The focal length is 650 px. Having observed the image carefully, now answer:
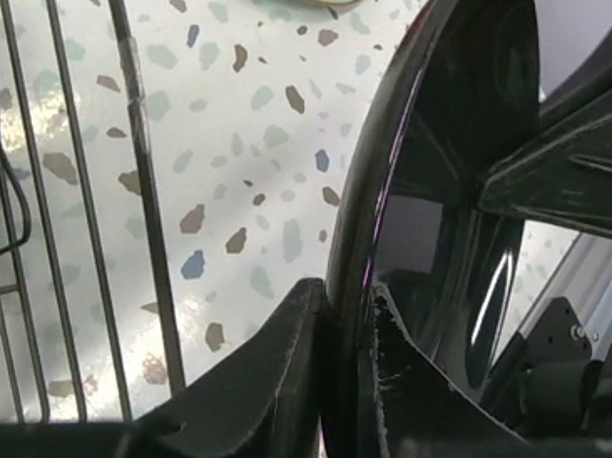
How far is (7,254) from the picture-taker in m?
0.326

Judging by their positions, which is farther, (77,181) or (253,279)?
(253,279)

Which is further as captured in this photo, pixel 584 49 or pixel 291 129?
pixel 584 49

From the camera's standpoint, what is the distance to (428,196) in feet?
0.656

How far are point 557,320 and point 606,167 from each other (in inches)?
15.35

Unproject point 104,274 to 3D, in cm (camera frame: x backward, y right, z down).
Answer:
(-35.2, -10.3, 2.3)

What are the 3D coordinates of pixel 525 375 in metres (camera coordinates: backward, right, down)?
(-0.522, 0.179, 0.119)

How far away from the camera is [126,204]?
364 millimetres

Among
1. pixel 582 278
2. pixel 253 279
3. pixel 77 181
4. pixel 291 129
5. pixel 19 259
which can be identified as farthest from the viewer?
pixel 582 278

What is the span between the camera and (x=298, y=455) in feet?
0.289

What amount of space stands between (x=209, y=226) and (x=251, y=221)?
1.14 inches

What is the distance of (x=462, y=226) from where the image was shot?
21.6cm

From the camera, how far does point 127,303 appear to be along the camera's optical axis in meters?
0.358

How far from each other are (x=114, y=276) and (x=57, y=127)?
82mm

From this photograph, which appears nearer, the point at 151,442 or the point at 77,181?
the point at 151,442

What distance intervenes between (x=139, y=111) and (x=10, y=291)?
0.117m

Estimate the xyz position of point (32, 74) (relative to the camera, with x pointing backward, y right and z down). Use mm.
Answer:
(-343, -139, -79)

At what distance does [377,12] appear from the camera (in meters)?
0.505

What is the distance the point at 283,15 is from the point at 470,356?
30.1 cm

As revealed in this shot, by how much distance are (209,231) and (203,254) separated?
0.048ft

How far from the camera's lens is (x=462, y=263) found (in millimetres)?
219

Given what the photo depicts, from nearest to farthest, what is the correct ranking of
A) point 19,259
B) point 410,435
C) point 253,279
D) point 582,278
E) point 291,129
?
point 410,435 < point 19,259 < point 253,279 < point 291,129 < point 582,278

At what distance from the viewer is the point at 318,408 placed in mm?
113
